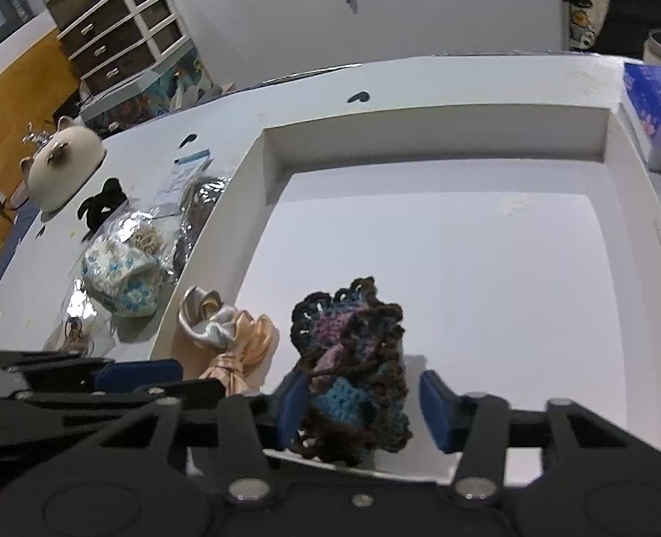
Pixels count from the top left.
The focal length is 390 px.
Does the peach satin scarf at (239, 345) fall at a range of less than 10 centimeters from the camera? No
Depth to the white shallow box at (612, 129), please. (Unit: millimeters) I'd say 234 millimeters.
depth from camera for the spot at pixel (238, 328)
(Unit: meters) Roughly 0.246 meters.
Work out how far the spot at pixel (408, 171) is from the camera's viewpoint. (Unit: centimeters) That's 32.3 centimeters.
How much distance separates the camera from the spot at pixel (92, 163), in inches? I'd say 23.6 inches.
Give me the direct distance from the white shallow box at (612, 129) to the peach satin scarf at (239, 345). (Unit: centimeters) I'd say 32.7 centimeters.
